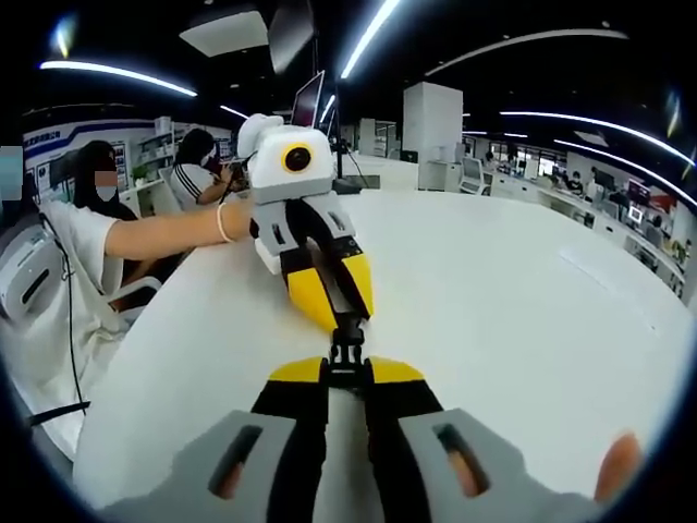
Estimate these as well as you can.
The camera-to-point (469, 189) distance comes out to 289.0 centimetres.
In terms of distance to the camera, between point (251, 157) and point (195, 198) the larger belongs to point (195, 198).
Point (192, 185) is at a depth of 100.4 centimetres.
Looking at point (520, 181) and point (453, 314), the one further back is point (520, 181).
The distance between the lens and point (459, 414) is 5.6 centimetres.
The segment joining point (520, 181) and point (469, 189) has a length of 82.9 centimetres.
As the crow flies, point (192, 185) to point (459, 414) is 137.3 centimetres.
